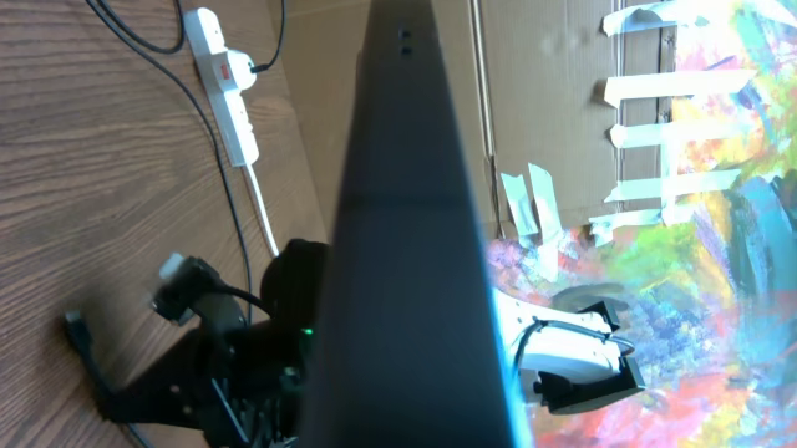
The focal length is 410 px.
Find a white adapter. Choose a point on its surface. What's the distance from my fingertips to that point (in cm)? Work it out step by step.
Where the fingertips would meet: pixel (395, 367), depth: about 9.5 cm
White adapter: pixel (226, 64), depth: about 51.5 cm
Ahead = object depth - fingertip depth = 51.5 - 9.5 = 42.0 cm
Right of the fingertips: about -22.1 cm
Down from the fingertips: about -23.9 cm
Distance = sqrt(ahead^2 + right^2 + down^2) = sqrt(42.0^2 + (-22.1)^2 + (-23.9)^2) = 53.1 cm
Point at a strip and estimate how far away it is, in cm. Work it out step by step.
Pixel: (715, 81)
Opposite edges: (603, 93), (749, 80)
Apparent span = sqrt((749 - 603)^2 + (93 - 80)^2) = 147 px
Physical span: about 33.8 cm
Depth = focal length * physical span / apparent span = 410 * 33.8 / 147 = 94.3 cm
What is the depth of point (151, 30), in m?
0.441
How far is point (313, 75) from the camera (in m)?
0.927
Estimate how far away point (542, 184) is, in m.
1.019
